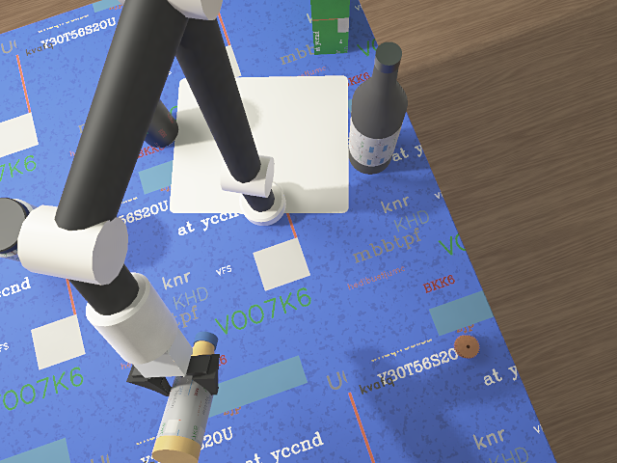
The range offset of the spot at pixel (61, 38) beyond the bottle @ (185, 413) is 38.9 cm.
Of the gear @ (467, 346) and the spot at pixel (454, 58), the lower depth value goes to the gear @ (467, 346).
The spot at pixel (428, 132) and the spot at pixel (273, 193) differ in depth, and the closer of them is the spot at pixel (273, 193).
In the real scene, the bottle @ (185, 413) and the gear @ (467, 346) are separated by 44.6 cm, point to point.
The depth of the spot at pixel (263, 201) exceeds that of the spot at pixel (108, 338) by 29.2 cm.
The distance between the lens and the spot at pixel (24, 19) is 191.6 cm.
